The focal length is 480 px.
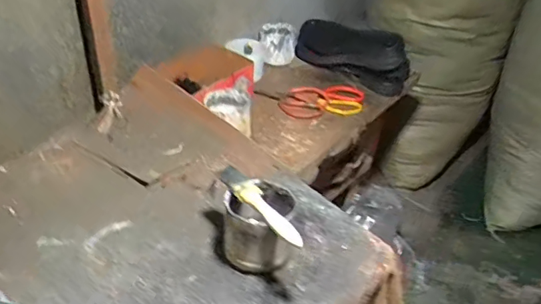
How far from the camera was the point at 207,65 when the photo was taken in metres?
1.11

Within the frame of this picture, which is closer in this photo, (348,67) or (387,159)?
(348,67)

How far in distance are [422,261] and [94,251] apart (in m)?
1.02

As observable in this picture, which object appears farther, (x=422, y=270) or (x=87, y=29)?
(x=422, y=270)

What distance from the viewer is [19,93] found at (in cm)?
77.6

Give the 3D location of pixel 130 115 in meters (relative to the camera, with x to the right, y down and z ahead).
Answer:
(-0.254, -0.066, 0.880)

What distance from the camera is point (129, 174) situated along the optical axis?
2.560 ft

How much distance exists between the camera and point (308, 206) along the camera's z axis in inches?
29.14

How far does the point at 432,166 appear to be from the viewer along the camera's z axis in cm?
165.7

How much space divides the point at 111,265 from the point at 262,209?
216mm

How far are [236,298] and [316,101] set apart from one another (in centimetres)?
58.9

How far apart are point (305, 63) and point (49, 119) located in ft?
2.17

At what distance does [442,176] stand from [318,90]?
29.91 inches

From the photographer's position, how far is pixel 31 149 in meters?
0.82

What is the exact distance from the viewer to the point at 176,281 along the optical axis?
2.025 ft

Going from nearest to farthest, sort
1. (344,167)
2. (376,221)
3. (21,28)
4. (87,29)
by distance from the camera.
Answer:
(21,28) → (87,29) → (344,167) → (376,221)

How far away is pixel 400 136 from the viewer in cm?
159.1

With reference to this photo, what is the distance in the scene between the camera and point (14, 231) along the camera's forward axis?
2.217 ft

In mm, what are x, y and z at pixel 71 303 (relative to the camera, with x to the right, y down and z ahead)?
(-240, 182, 583)

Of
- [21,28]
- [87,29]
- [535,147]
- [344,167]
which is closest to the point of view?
[21,28]

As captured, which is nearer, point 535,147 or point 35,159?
point 35,159

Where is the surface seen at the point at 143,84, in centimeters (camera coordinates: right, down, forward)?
(-22.8, -12.2, 87.0)

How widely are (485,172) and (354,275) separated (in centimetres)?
114.1
